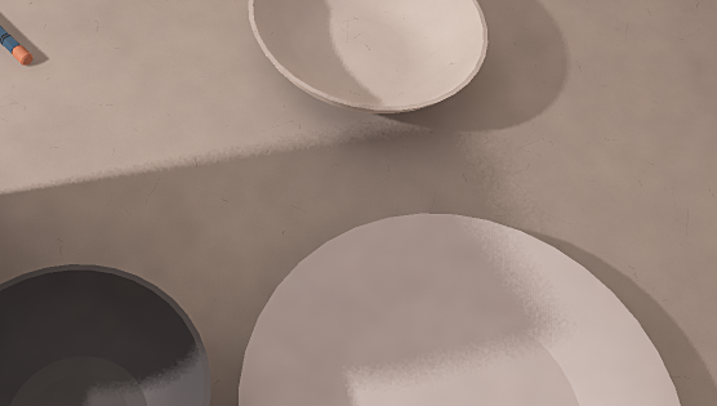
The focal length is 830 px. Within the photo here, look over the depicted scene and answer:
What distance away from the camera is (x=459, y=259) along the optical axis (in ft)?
1.554

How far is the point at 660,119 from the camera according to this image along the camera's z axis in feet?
1.904

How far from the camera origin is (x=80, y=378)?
404 mm

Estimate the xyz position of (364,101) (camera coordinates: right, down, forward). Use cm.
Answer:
(0.4, -6.5, 53.3)

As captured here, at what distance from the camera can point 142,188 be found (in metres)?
0.474

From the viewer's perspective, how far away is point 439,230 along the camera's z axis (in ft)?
1.565

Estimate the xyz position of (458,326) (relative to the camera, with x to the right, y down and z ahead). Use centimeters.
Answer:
(5.4, 6.8, 45.9)

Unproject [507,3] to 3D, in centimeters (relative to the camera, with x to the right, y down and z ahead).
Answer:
(11.0, -14.7, 61.9)

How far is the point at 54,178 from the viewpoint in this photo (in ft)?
1.534

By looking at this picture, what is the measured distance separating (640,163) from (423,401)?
234 millimetres

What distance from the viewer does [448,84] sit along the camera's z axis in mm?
533

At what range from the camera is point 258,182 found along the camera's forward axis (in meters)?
0.492

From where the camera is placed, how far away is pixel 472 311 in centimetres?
46.6
